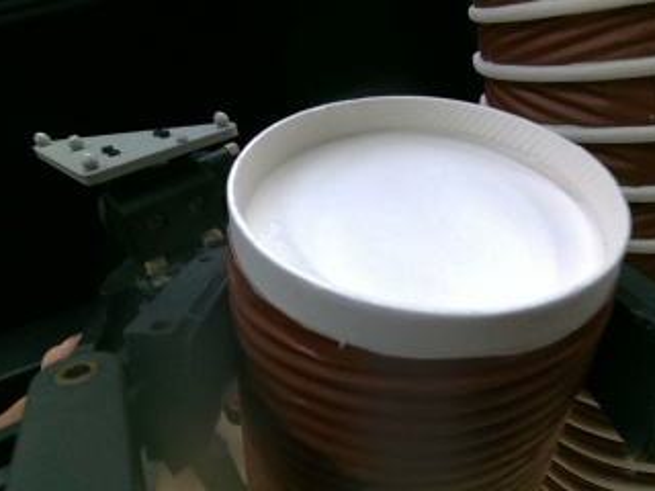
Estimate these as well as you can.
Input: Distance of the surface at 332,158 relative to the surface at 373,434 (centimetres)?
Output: 4.9 cm.
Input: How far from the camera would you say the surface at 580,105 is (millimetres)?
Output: 90 mm.
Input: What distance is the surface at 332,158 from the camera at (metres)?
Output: 0.085 m.
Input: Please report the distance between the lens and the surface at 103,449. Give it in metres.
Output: 0.053 m.
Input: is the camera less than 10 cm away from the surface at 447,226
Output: Yes.
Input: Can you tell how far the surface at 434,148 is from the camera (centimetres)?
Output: 8.7 cm.
